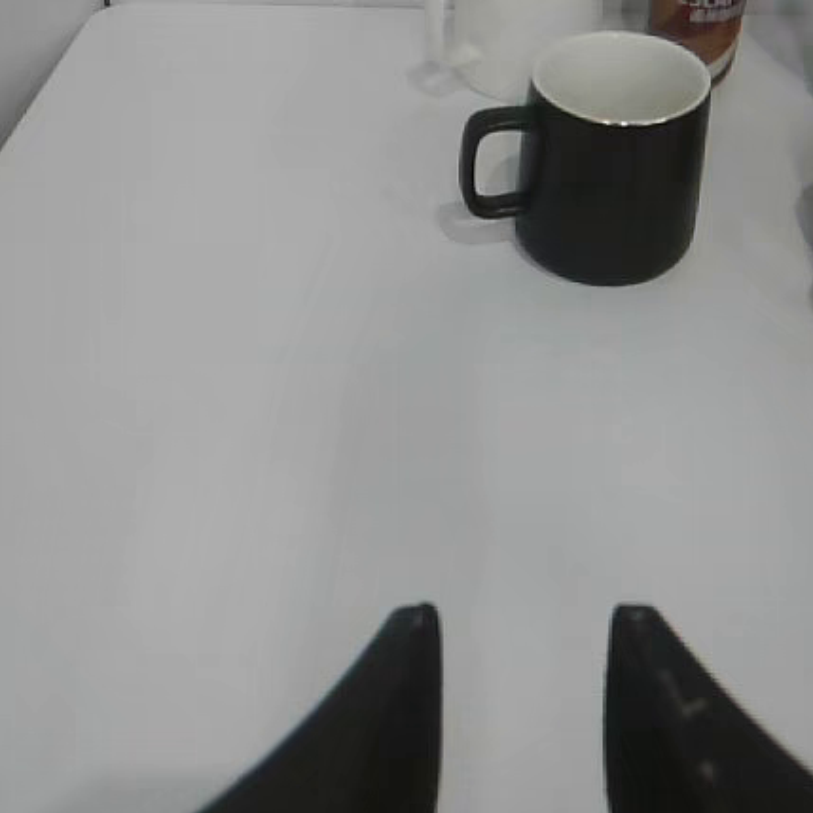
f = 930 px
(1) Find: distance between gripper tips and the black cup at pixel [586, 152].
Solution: 31.3 cm
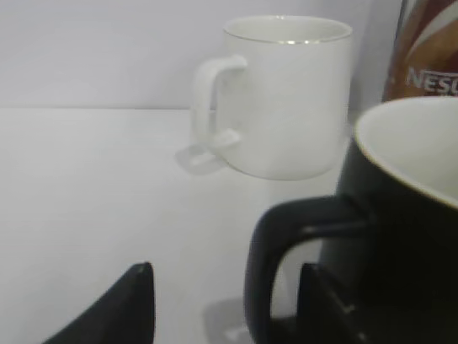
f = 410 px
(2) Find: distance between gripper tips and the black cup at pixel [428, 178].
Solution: 9.2 cm
